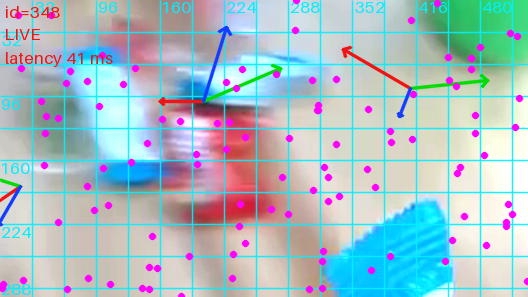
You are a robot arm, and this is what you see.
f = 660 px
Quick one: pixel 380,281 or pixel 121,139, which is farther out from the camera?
pixel 121,139

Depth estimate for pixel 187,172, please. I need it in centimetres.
40.2 centimeters

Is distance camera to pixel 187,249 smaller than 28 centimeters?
no

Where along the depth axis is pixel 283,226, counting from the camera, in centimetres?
40.6 centimeters

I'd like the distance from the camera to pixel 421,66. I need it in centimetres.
49.2 centimeters

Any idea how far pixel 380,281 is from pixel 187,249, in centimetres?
30.6 centimeters

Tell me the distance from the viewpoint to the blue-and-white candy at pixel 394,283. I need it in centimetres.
9.1 centimeters

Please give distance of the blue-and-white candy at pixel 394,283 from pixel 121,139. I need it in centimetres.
32.6 centimeters

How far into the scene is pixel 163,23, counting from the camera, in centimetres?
46.9 centimeters

